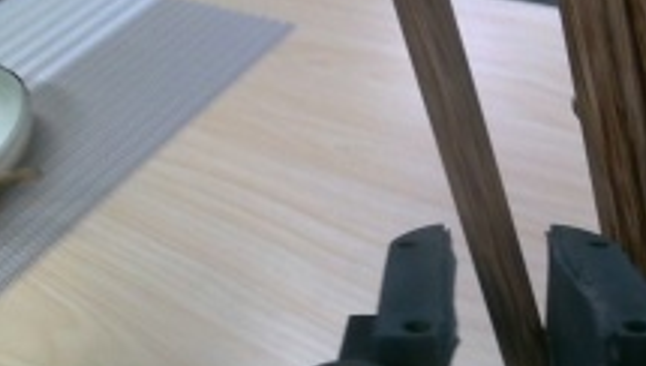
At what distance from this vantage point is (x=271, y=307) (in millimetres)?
327

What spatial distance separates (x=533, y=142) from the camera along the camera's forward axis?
0.360 meters

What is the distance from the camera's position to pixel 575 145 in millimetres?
350

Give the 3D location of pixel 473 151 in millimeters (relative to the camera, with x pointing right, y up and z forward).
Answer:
(22, 5, 94)

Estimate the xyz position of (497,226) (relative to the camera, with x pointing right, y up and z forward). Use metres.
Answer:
(0.026, -0.006, 0.096)

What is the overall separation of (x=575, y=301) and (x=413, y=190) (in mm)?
278

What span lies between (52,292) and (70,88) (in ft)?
0.647

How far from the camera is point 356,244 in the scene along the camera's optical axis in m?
0.342

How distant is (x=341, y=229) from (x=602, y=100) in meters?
0.247

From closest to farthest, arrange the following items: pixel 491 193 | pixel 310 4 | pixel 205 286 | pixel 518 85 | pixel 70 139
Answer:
pixel 491 193, pixel 205 286, pixel 518 85, pixel 70 139, pixel 310 4

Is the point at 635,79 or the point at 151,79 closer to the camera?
the point at 635,79

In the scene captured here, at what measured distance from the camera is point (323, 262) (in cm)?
33.9

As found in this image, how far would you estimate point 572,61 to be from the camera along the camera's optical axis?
0.376ft

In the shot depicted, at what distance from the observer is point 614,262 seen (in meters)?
0.085

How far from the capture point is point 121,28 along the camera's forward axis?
1.873 feet

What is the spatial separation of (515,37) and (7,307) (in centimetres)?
34.3

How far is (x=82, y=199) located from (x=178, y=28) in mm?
184

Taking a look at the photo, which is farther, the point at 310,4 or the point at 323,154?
the point at 310,4

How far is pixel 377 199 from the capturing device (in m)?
0.360

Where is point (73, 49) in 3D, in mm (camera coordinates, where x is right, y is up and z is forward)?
(-191, 103, 565)

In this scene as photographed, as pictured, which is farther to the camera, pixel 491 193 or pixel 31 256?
pixel 31 256

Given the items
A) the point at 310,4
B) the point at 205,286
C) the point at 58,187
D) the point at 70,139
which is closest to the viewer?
the point at 205,286

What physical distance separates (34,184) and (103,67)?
12.3 cm
